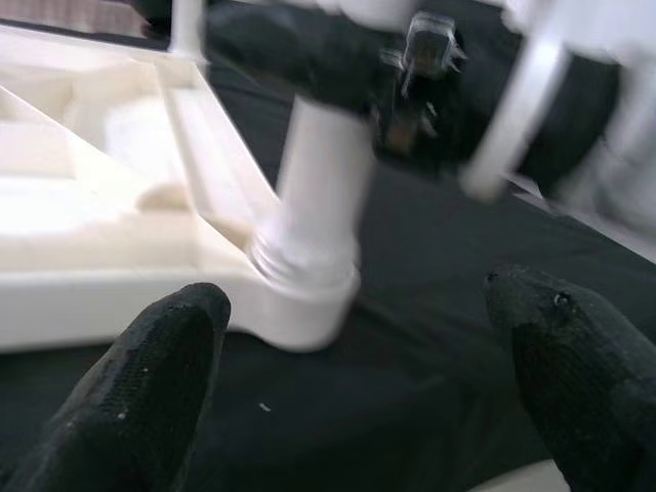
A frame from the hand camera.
Question: Estimate the camera's range to the spot at pixel <75, 145>.
Answer: ~231 millimetres

Question: What's the length of the vector from the spot at pixel <138, 343> to the spot at pixel <40, 155>?
Answer: ~220 millimetres

Question: Which is the closer of the two, the spot at pixel <256, 241> or the spot at pixel <49, 161>?
Answer: the spot at pixel <256, 241>

Question: So is the spot at pixel <564, 174> further from the camera than 61 millimetres, would you say?
Answer: yes

Question: please estimate depth for the spot at pixel <138, 343>
Answer: ~69 millimetres

